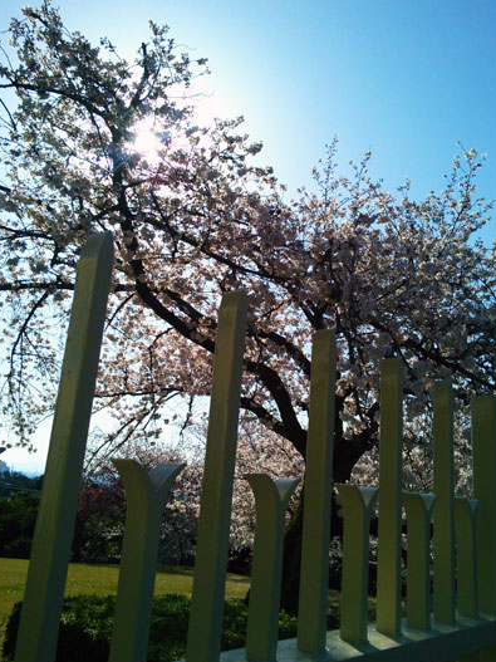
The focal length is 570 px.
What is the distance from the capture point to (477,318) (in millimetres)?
7309

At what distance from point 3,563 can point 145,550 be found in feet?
42.4

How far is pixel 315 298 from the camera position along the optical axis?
7115 millimetres

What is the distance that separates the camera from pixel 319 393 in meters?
1.19

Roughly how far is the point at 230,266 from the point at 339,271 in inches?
54.3

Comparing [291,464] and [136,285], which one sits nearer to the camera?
[136,285]

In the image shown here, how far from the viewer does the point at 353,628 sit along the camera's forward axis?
3.93ft

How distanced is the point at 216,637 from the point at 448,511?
2.87 ft

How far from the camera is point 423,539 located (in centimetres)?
142

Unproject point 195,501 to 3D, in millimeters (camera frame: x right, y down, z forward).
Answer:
(-1490, 4842, 16483)

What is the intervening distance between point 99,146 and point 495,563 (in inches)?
241

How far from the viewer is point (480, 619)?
1591 millimetres

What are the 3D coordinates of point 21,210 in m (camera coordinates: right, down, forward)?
(-2.62, -1.40, 6.73)

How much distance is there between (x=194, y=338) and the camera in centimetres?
729

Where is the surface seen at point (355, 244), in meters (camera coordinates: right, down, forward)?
(1.37, -1.10, 7.20)

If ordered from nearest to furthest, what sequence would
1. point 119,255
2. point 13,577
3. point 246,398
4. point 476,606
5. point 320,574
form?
point 320,574
point 476,606
point 119,255
point 246,398
point 13,577

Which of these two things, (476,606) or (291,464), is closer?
(476,606)

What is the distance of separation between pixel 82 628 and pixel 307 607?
13.9 ft

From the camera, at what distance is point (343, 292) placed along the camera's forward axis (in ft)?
22.7

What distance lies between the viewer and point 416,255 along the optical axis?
7.95 m

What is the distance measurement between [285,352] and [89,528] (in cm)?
1188

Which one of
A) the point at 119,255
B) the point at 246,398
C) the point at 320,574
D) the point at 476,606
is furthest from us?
the point at 246,398
